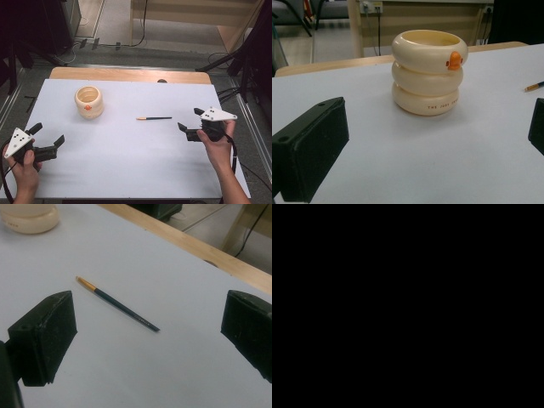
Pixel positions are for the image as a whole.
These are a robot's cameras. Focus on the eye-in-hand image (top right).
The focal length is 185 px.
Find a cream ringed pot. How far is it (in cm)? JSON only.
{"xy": [428, 69], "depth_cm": 22.3}
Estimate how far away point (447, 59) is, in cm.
21.5
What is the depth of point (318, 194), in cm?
16.6
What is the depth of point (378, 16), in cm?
147.6
